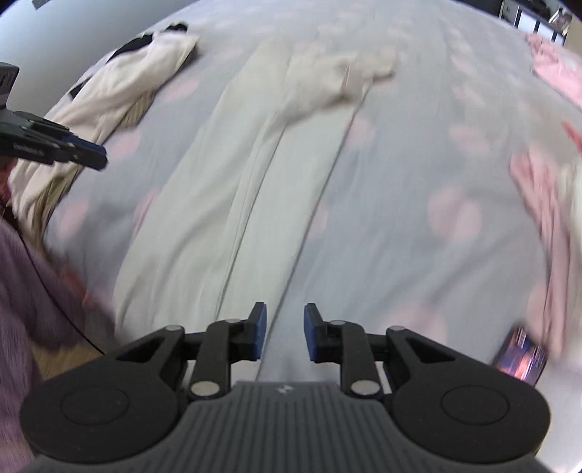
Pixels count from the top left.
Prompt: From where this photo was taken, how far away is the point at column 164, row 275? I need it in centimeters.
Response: Approx. 27.0 cm.

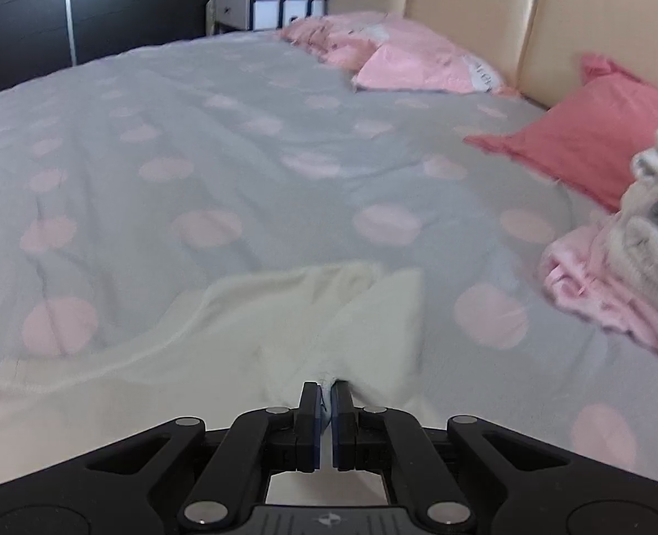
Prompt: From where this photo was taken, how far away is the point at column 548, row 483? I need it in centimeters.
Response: Approx. 6.0 cm.

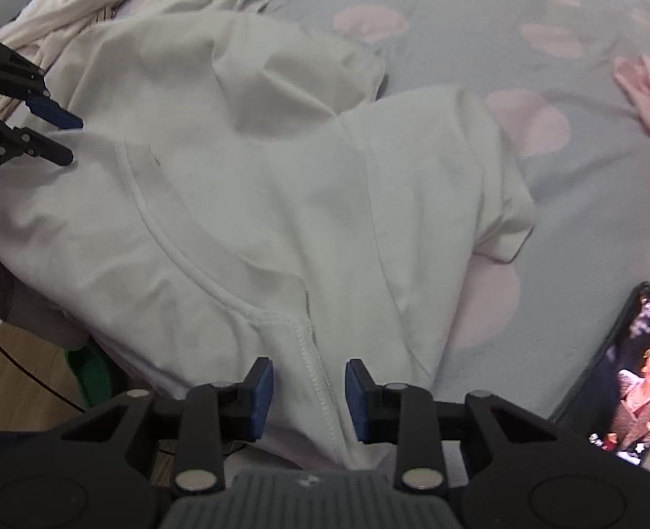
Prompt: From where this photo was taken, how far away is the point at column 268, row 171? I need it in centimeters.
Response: Approx. 25.0 cm.

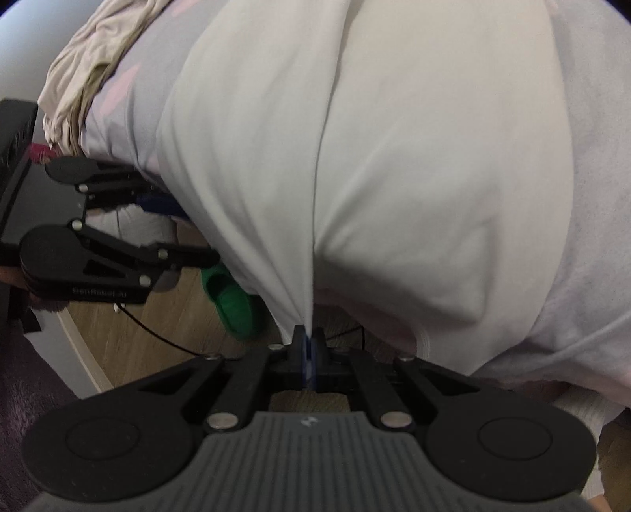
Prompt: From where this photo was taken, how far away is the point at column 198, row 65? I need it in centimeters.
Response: Approx. 13.3 cm.

